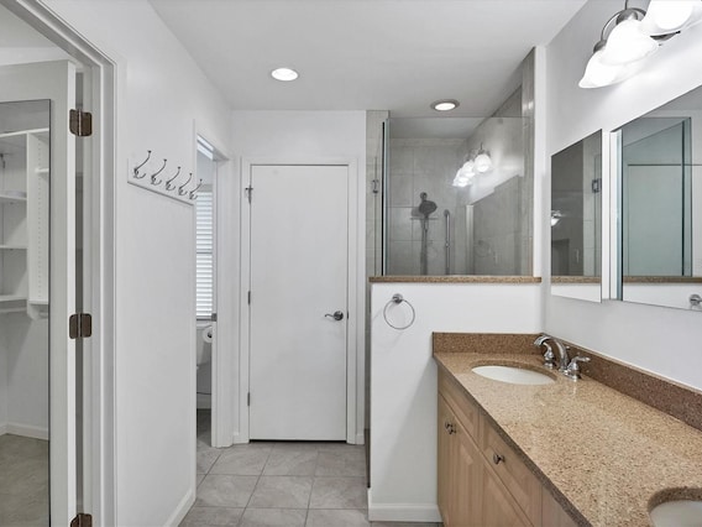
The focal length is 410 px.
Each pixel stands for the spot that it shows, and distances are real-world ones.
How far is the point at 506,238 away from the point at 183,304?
1.83m

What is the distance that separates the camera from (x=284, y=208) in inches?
122

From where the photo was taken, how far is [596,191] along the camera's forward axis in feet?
5.49

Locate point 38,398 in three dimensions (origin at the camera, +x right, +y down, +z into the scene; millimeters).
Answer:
(-1154, 500, 1489)

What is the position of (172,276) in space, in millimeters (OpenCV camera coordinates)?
(-926, 67, 2097)

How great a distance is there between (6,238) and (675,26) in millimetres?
2205

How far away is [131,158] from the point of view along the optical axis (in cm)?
167

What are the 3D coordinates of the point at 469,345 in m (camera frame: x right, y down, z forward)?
(0.62, 0.43, 2.14)

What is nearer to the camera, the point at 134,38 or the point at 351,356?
the point at 134,38

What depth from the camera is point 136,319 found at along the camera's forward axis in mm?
1736

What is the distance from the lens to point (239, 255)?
10.1ft

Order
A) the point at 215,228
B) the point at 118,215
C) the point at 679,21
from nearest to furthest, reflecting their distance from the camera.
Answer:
1. the point at 679,21
2. the point at 118,215
3. the point at 215,228

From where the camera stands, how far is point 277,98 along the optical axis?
9.51 feet

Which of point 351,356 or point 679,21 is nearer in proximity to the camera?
point 679,21

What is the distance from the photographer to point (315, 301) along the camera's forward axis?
3117mm

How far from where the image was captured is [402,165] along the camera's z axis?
236 centimetres

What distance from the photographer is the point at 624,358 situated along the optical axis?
5.04 feet

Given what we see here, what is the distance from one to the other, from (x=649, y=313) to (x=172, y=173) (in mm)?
2153

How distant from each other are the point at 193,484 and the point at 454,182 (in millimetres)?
2277

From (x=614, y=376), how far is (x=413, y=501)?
1.22 meters

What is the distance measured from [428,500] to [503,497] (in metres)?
1.07

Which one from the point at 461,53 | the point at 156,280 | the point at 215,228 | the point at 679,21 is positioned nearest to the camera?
the point at 679,21

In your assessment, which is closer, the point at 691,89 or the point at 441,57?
the point at 691,89
